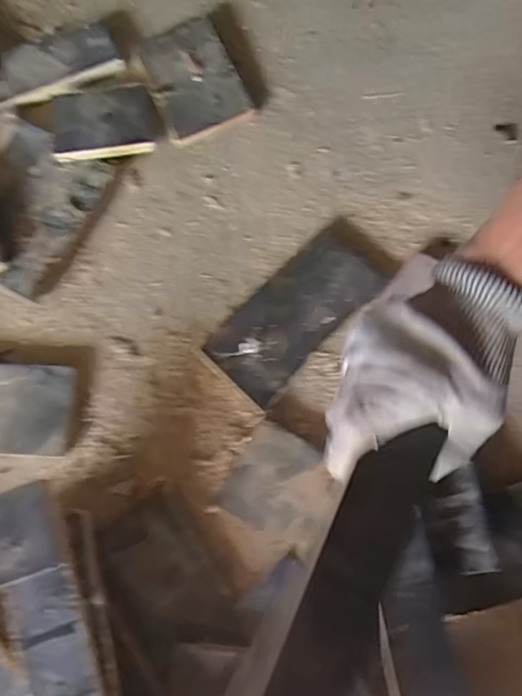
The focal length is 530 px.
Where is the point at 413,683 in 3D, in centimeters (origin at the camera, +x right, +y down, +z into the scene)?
(11.3, 24.8, 39.0)

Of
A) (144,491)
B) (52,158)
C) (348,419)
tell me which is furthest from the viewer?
(52,158)

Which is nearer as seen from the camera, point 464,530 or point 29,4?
point 464,530

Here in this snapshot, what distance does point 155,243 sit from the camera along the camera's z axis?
529 mm

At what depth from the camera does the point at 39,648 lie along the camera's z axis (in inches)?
15.02

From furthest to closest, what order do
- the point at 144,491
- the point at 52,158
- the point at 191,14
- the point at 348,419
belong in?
the point at 191,14, the point at 52,158, the point at 144,491, the point at 348,419

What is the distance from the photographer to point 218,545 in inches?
17.67

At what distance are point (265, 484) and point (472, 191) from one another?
1.167 feet

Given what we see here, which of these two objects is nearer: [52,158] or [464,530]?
[464,530]

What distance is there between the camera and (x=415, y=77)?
57.0 cm

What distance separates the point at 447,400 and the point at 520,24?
0.52 meters

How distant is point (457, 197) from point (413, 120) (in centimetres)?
9.8

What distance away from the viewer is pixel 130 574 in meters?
0.44

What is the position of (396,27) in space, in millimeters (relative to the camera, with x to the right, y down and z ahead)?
(150, -355, 585)

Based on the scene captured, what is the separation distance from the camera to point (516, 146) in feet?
1.80

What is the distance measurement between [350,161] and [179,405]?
304 millimetres

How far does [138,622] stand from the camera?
1.404ft

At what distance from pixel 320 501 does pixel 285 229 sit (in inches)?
10.41

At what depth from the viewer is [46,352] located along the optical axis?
0.49m

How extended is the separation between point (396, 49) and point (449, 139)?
12.6 cm

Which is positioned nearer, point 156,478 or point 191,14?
point 156,478

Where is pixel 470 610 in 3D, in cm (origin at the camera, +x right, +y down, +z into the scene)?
(17.2, 21.6, 43.3)

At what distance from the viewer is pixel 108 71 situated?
0.55 meters
